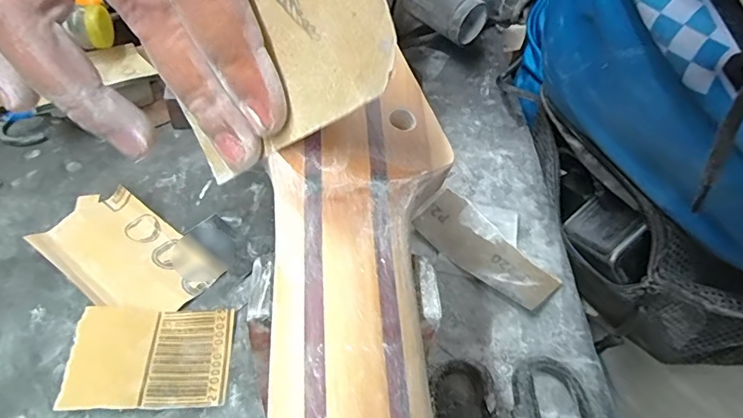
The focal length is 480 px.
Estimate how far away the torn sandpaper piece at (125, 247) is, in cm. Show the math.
Edges: (77, 197), (190, 300)
Physical size ≈ 8.4 cm
Apparent size = √((190 - 77)² + (300 - 197)²) = 153 px
Distance = focal length × physical size / apparent size = 480 × 8.4 / 153 = 26.4 cm
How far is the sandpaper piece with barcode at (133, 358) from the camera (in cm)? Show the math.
Edges: (68, 358), (229, 358)
Physical size ≈ 7.6 cm
Apparent size = 229 - 68 = 161 px
Distance = focal length × physical size / apparent size = 480 × 7.6 / 161 = 22.7 cm
